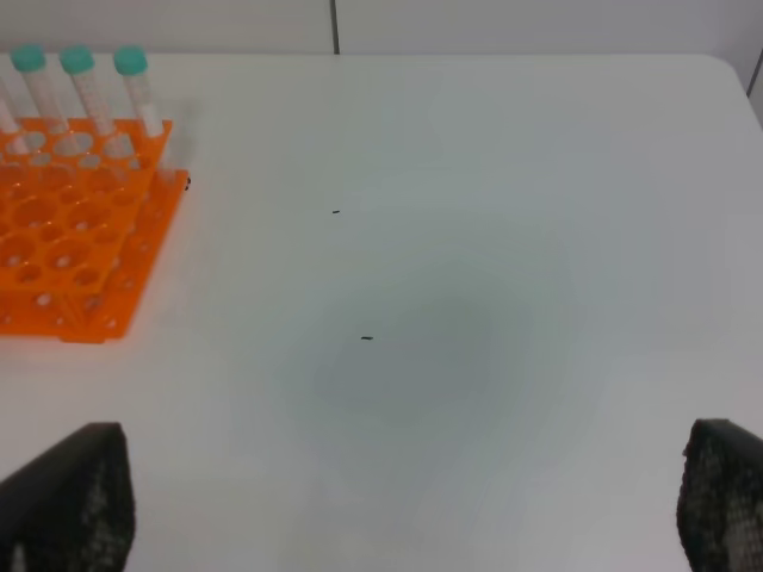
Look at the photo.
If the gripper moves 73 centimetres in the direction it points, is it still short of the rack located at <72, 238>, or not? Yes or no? no
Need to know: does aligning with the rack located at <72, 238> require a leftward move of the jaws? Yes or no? yes
